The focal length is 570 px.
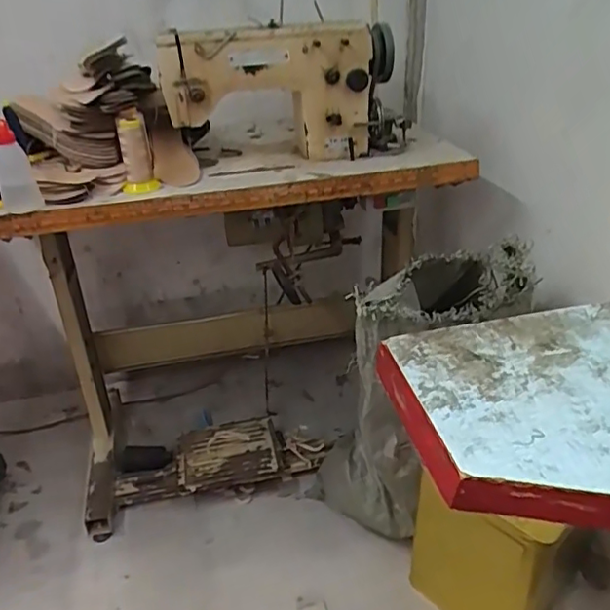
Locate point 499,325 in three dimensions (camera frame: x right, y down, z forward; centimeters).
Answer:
(18.5, 2.0, 54.3)

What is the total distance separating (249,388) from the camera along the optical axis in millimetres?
1626

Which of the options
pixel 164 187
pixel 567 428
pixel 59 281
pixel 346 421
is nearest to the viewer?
pixel 567 428

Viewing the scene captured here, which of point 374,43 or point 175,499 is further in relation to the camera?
point 175,499

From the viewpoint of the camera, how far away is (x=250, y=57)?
92.8 centimetres

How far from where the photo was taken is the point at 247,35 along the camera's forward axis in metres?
0.889

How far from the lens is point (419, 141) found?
1120mm

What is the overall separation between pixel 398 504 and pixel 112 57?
0.935 metres

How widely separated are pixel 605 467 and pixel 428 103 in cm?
122.6

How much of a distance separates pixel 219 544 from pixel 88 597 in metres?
0.269

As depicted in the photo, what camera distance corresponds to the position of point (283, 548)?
1.188 meters

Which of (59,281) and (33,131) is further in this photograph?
(59,281)

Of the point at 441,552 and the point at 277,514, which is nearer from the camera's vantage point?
the point at 441,552

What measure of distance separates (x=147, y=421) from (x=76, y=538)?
0.390 m

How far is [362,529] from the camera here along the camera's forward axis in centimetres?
119.2

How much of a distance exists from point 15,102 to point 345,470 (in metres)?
0.975

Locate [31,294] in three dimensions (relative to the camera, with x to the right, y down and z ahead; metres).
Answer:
(-0.675, -0.025, 1.405)

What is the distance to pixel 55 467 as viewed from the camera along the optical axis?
4.592ft

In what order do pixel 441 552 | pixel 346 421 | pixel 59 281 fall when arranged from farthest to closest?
pixel 346 421 → pixel 59 281 → pixel 441 552

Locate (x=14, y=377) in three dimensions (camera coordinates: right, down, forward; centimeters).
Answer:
(-80.6, 20.1, 157.8)

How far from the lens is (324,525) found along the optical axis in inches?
47.91

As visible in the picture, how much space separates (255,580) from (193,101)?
91.8cm

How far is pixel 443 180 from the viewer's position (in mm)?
1024
